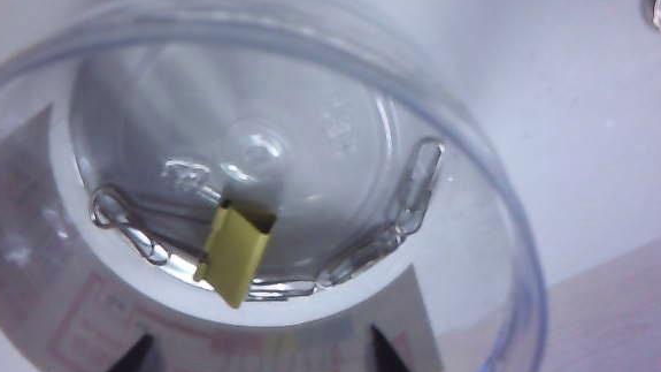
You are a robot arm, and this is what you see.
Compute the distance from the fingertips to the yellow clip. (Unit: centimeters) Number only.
4.7

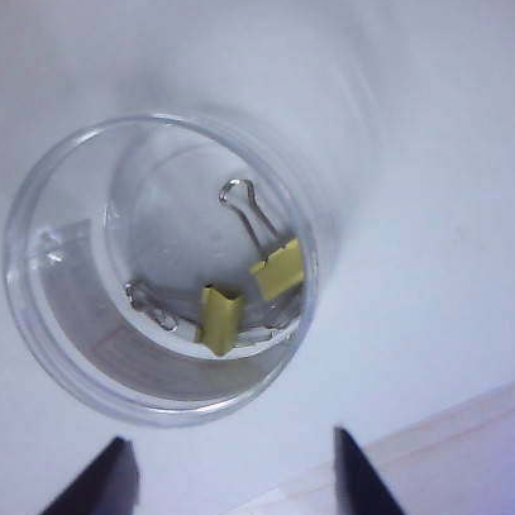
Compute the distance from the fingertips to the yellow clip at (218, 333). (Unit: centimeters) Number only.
13.9

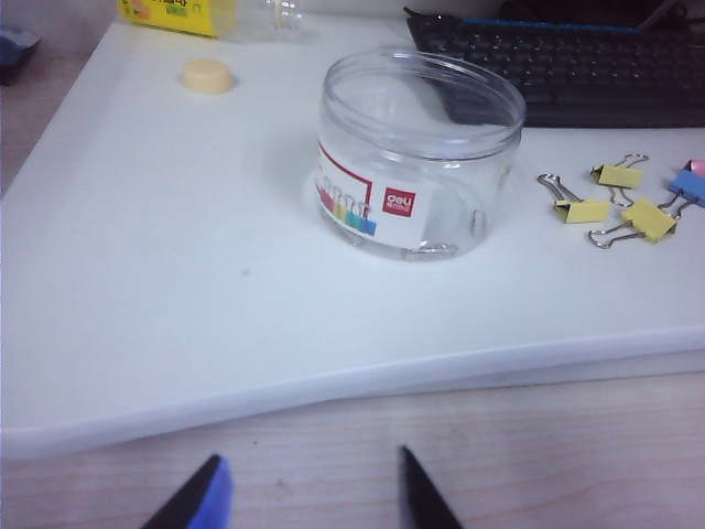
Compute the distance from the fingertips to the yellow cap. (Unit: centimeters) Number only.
32.8

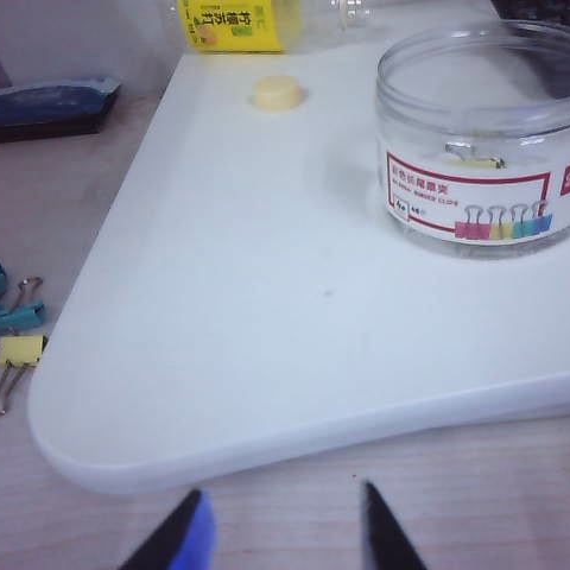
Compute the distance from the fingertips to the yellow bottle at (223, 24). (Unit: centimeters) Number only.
43.3

